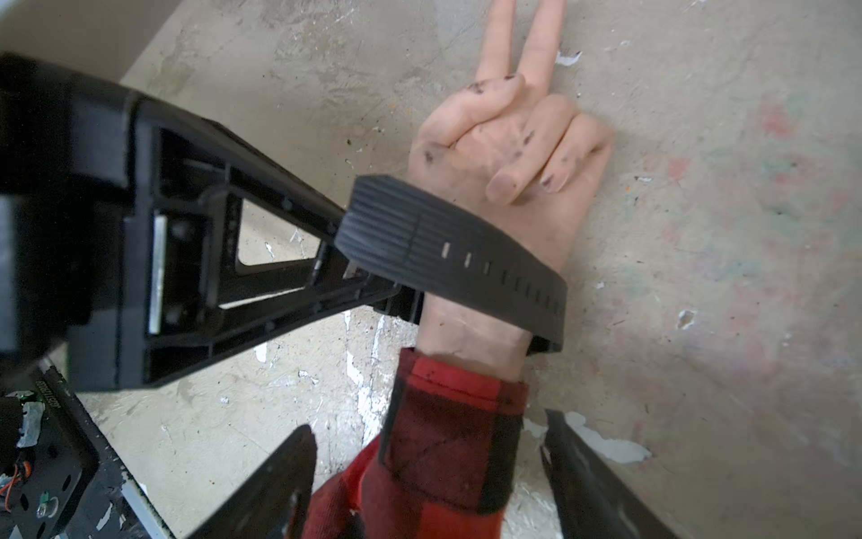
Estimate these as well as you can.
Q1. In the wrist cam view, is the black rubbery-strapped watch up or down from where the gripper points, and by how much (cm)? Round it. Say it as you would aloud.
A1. up by six centimetres

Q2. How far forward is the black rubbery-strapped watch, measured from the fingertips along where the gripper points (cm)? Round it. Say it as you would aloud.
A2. one centimetre

